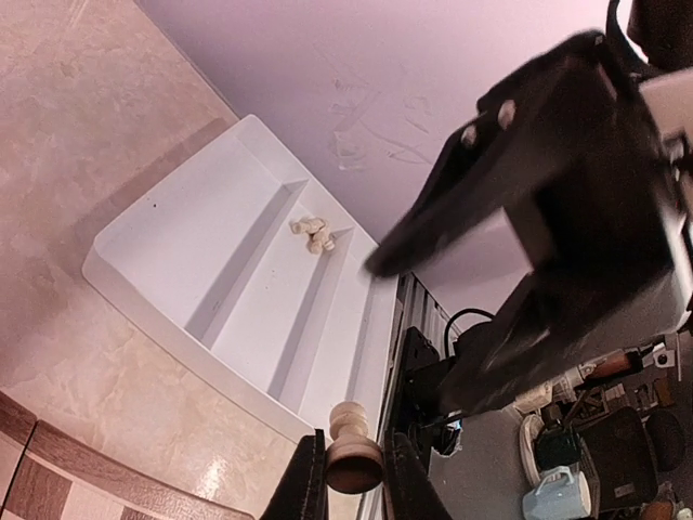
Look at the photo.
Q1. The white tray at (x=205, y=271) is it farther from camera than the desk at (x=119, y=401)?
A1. yes

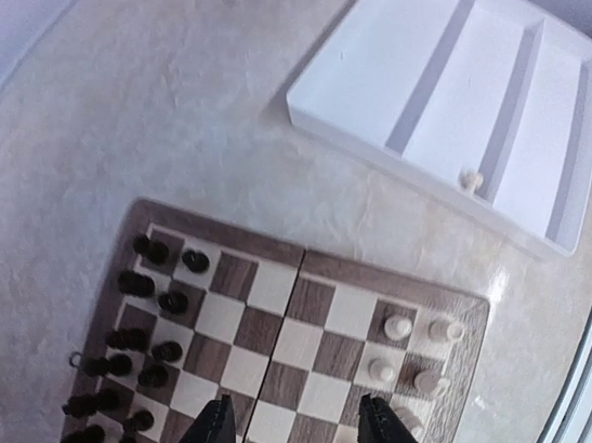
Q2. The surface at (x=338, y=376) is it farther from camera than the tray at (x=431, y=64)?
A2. no

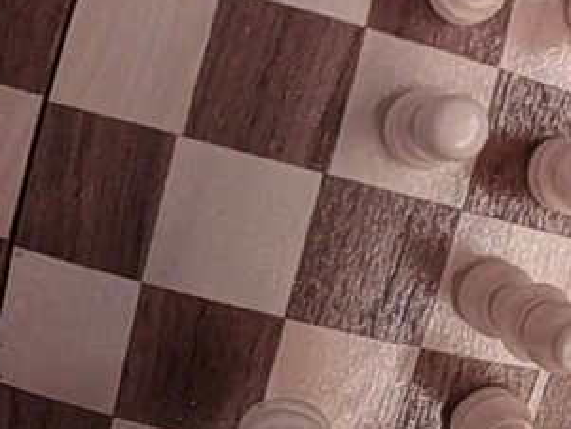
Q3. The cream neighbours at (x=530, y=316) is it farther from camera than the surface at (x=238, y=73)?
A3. no

